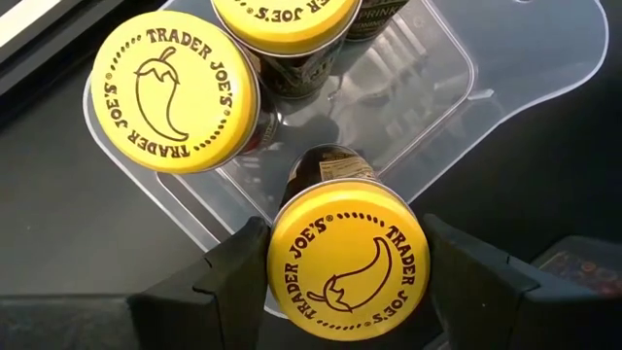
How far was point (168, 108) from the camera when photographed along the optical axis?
0.082 metres

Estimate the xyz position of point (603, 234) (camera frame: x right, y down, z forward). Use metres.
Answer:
(0.217, 0.042, 0.233)

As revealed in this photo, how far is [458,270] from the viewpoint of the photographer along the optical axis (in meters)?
0.078

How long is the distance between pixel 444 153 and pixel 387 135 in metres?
0.042

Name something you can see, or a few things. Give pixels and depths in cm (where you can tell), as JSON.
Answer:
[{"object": "clear tub", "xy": [457, 97]}, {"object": "yellow-capped jar", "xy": [348, 262], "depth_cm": 8.6}]

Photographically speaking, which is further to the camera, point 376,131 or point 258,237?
point 376,131

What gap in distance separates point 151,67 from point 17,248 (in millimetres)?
209

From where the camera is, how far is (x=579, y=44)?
0.448ft

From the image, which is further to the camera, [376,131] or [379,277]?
[376,131]

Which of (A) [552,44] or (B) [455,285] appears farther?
(A) [552,44]

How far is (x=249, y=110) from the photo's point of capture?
8.5cm

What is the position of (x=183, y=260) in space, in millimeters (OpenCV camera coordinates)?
(-89, 55, 213)

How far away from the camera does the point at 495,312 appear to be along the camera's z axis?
65 mm

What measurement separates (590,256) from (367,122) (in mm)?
182

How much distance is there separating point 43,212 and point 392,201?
0.755ft

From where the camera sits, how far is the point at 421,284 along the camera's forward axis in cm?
8.7

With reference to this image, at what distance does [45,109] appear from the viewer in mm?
194

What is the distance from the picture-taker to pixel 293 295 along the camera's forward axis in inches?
3.47
